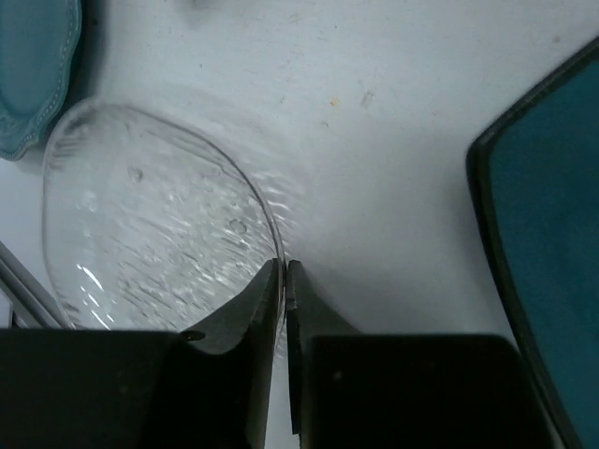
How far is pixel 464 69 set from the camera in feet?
0.377

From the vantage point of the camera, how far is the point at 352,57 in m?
0.135

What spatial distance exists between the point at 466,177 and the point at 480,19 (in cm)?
4.8

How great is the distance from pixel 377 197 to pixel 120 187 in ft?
0.522

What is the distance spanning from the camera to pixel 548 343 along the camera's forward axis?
9.0cm

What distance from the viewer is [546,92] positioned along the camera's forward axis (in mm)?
86

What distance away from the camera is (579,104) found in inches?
3.26

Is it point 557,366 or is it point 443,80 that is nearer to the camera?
point 557,366

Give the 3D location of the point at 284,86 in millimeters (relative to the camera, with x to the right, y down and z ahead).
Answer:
(-6, -60, 153)

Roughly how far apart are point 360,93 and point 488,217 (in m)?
0.068

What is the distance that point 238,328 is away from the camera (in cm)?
8.2

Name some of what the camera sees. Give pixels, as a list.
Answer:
- clear glass plate (151, 234)

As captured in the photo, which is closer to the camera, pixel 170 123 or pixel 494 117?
pixel 494 117

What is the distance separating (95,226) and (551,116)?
9.56 inches

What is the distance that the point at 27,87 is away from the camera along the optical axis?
0.888 feet

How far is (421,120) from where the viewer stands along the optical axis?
12.3 cm

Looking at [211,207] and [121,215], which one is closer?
[211,207]

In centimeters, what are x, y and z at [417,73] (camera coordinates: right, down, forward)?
(4.0, -5.3, 12.3)
